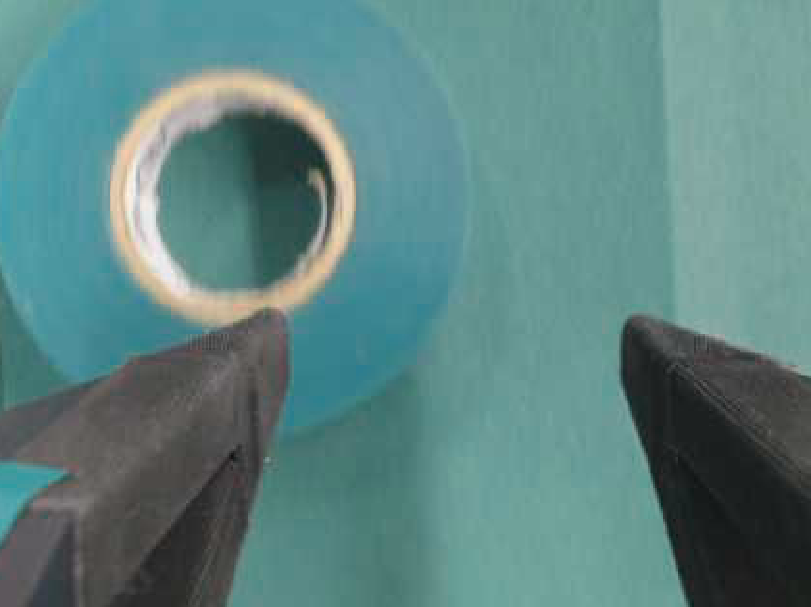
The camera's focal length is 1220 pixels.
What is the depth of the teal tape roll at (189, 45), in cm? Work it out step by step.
True span ≈ 6.8 cm
Edges: (2, 132), (461, 239)
Span in pixels = √((461 - 2)² + (239 - 132)²) = 471 px
Depth = focal length × true span / span in pixels = 1220 × 6.8 / 471 = 17.6 cm
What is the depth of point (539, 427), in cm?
19.9
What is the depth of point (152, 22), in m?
0.176
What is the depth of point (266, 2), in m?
0.176
